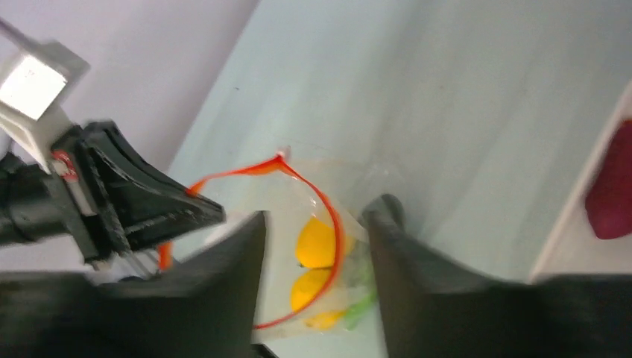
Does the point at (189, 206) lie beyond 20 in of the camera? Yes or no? no
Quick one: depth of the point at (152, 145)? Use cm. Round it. about 73 cm
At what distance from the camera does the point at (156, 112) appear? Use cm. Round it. about 71 cm
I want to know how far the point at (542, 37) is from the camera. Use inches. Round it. about 16 in
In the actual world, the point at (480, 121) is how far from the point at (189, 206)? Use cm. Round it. about 37 cm
